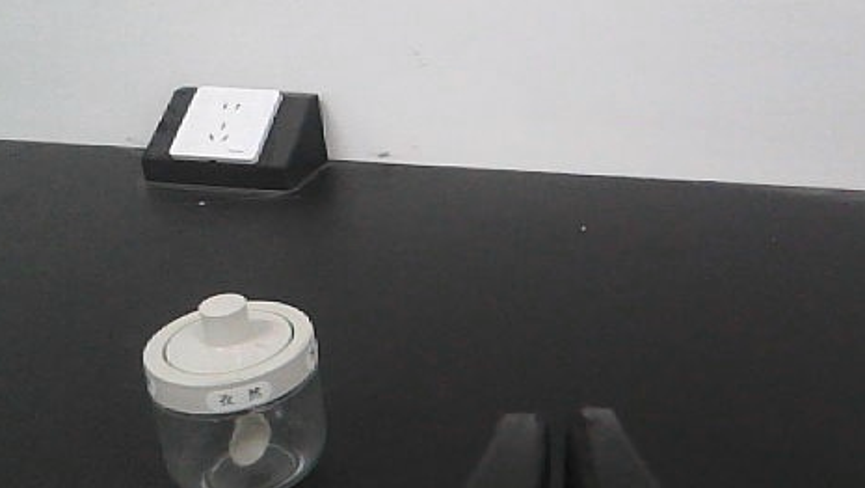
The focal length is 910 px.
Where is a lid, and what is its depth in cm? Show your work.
Pixel: (231, 354)
Opposite edges: (144, 352), (315, 352)
Size in the image = 315 - 144 = 171 px
Real size ≈ 8.0 cm
Depth = focal length × real size / size in the image = 910 × 8.0 / 171 = 42.6 cm
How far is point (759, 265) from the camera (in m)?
0.707
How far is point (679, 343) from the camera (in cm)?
60.5
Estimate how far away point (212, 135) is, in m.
0.861
